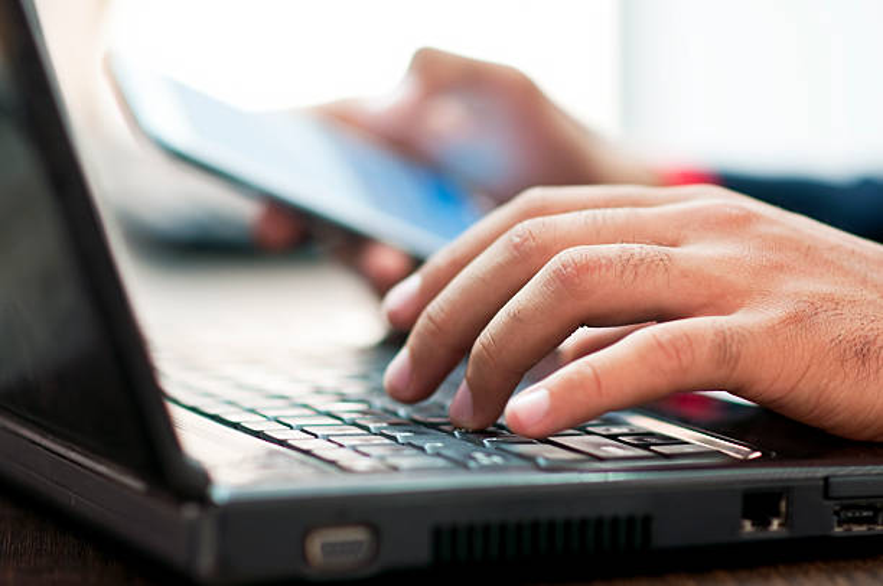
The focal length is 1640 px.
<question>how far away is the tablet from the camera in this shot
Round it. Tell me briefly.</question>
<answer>The depth is 64 centimeters.</answer>
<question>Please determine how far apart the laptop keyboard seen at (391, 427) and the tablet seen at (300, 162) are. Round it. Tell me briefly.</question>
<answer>Around 26 centimeters, point to point.</answer>
